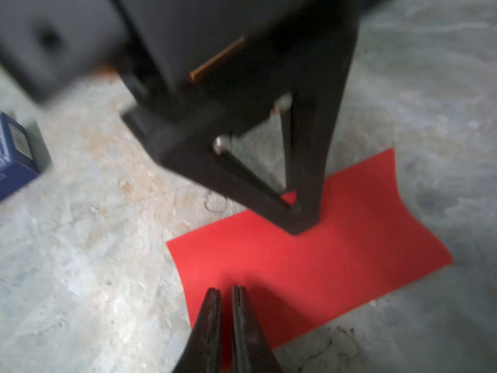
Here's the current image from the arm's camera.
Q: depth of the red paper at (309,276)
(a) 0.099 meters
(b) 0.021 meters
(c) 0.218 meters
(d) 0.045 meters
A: a
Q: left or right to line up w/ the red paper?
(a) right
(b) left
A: a
